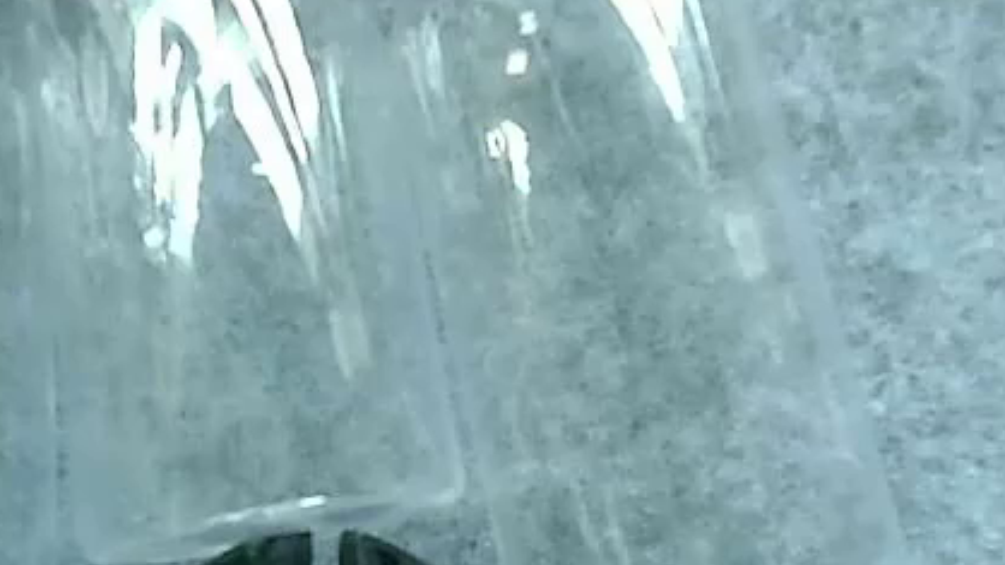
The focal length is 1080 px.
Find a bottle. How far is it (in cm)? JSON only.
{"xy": [251, 383], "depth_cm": 14.2}
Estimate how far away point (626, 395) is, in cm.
14.3
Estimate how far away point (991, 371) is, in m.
0.143
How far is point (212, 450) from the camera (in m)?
0.141
